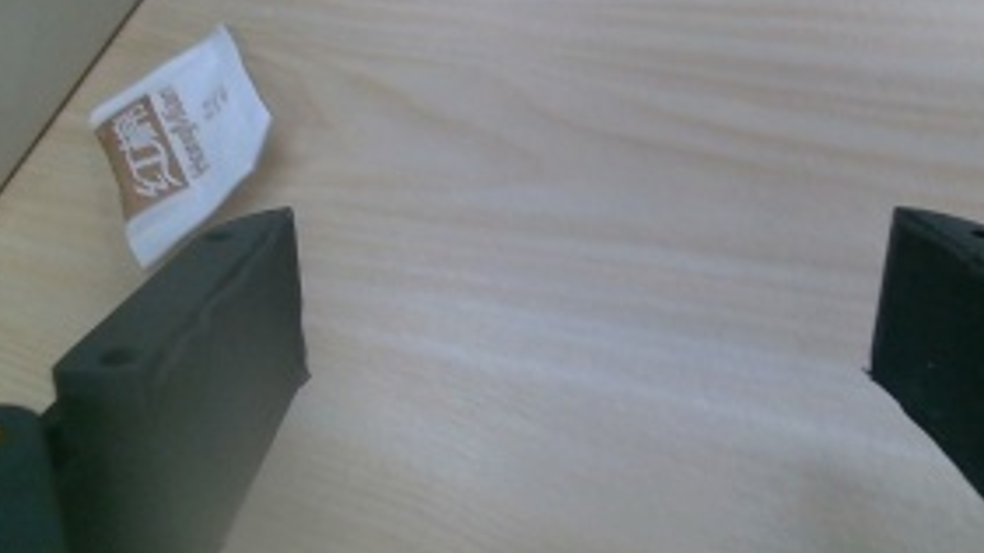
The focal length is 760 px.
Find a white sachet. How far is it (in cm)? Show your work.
Pixel: (183, 124)
Endpoints: (120, 187), (258, 98)
Apparent size = sqrt((258 - 120)^2 + (187 - 98)^2) = 164 px
Actual size ≈ 4.6 cm
Depth = focal length * actual size / apparent size = 760 * 4.6 / 164 = 21.3 cm
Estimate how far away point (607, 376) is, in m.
0.16
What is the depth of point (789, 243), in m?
0.16
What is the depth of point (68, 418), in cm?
6.5
